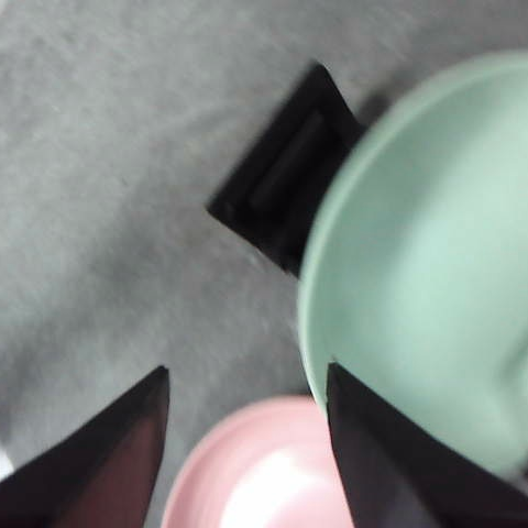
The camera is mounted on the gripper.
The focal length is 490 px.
How far left or right should I steer the arm to line up with the pink plate at (260, 472)? Use mm.
right by 9
How far left or right should I steer the arm to line up with the rack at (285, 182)? Use mm.
right by 26
What is the depth value of the rack? Use mm. Leave out the unit.
330
Do you need to move left to be aligned with the green plate at (446, 264)? Return a boolean.
false
In the gripper's camera frame: up or down to point at the pink plate at (260, 472)?
down
depth from camera for the pink plate at (260, 472)
Use mm. Leave out the unit.
336
